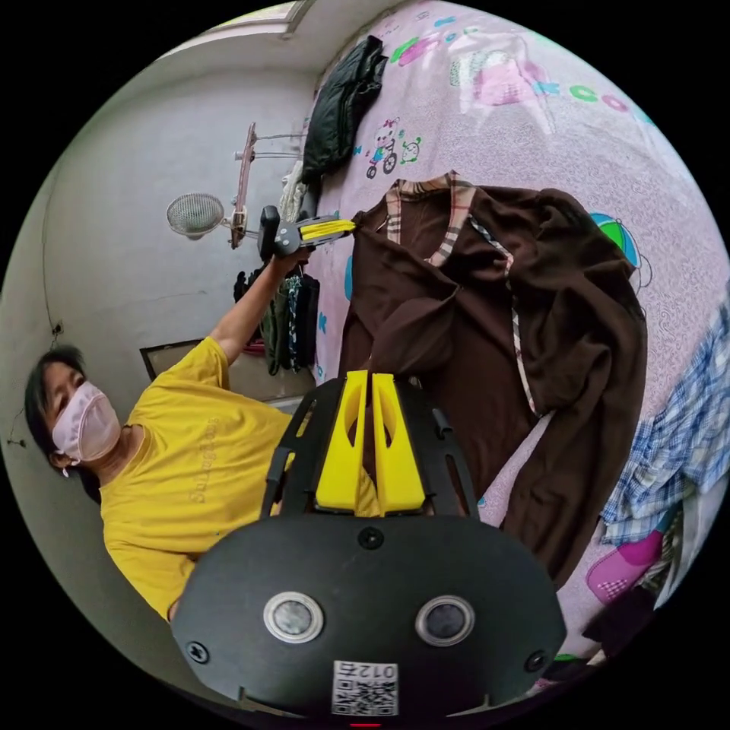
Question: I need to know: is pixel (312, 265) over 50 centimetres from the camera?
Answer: Yes.

